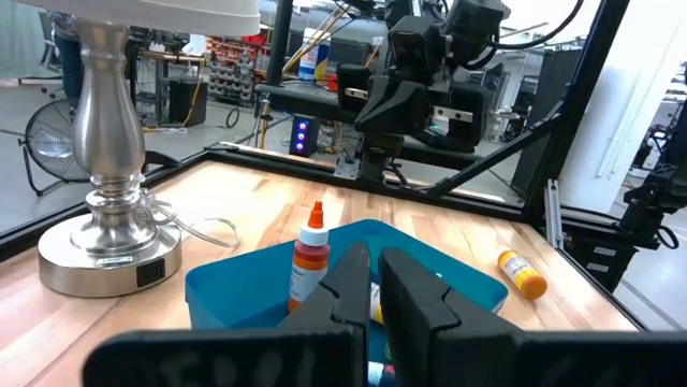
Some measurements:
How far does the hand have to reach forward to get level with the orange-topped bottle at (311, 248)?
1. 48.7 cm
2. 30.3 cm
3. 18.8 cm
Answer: 3
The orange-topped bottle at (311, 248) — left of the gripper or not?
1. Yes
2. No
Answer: 1
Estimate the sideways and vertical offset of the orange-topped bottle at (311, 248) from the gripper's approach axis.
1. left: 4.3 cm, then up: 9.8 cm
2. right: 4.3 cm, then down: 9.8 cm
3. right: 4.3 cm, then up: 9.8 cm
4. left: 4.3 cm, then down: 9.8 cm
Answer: 4
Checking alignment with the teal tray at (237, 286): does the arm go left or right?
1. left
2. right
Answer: 1
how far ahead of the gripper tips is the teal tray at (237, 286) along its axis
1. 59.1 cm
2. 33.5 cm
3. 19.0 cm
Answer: 3
